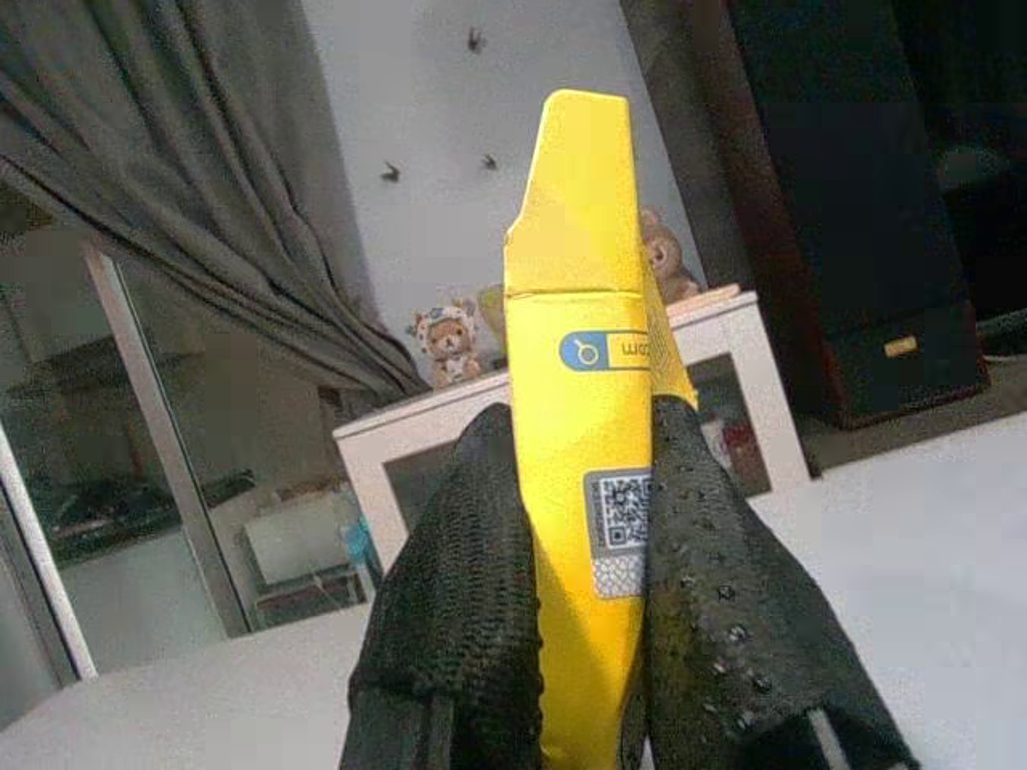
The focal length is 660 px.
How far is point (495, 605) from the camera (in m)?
0.060
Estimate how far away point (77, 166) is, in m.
1.326
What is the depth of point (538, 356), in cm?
8.3
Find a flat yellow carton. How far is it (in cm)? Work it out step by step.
Pixel: (588, 387)
Opposite edges: (578, 90), (627, 703)
Apparent size = √((627 - 578)² + (703 - 90)²) = 615 px
Actual size ≈ 8.1 cm
Distance from the camera = focal length × actual size / apparent size = 660 × 8.1 / 615 = 8.7 cm
